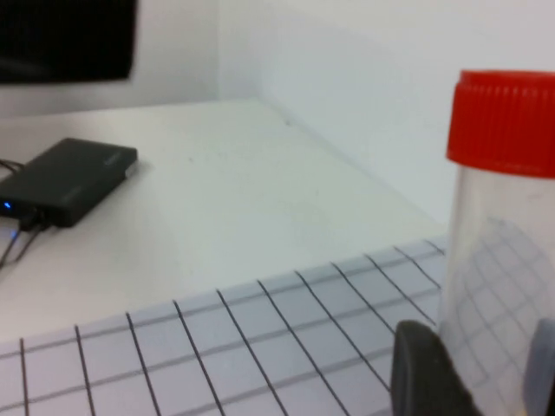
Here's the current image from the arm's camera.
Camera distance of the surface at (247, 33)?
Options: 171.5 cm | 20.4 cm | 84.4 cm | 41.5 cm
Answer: 84.4 cm
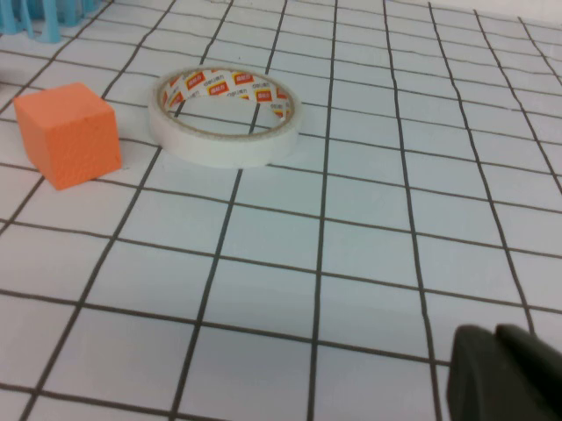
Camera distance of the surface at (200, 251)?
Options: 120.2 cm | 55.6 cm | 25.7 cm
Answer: 25.7 cm
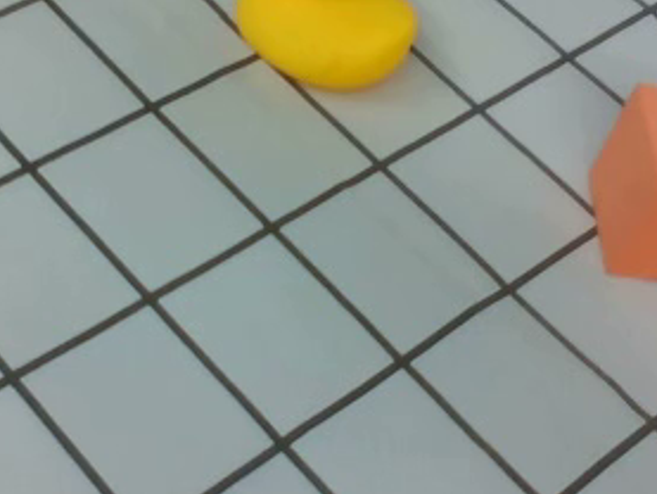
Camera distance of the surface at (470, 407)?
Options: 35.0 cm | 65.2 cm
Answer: 35.0 cm
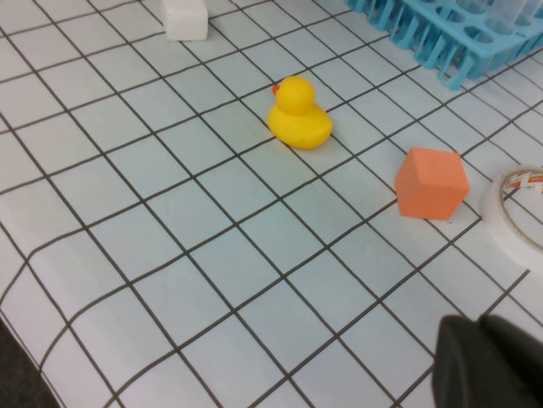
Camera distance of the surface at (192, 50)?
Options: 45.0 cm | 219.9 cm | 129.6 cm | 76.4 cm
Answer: 45.0 cm
